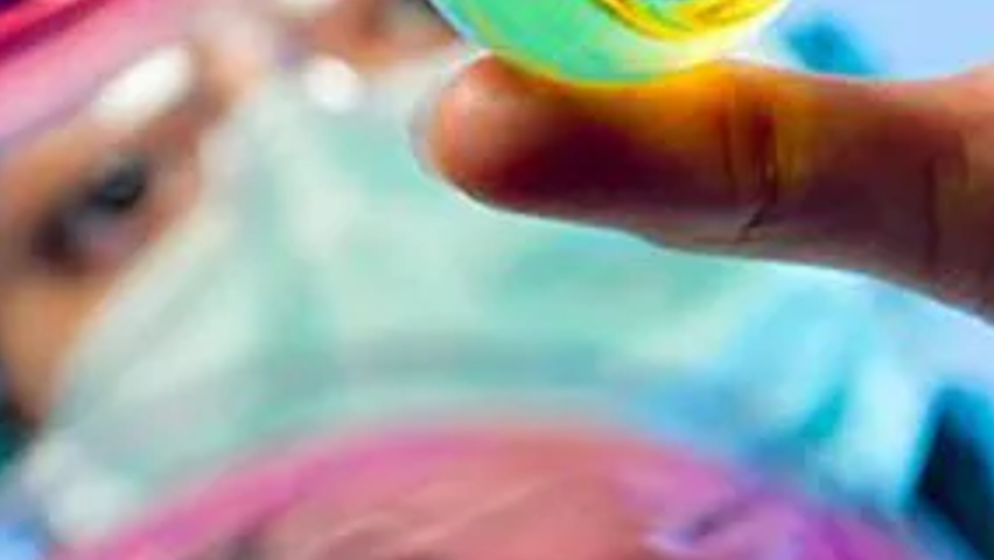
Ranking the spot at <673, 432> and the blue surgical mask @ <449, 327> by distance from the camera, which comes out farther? The blue surgical mask @ <449, 327>.
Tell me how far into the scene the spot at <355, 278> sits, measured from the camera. Approx. 93.2 centimetres.
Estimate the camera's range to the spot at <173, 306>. Approx. 94.7 centimetres.
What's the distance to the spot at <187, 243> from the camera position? Approx. 95.0 centimetres.
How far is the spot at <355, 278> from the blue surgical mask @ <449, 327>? Approx. 2.5 centimetres.
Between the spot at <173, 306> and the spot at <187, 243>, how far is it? Approx. 1.3 centimetres.
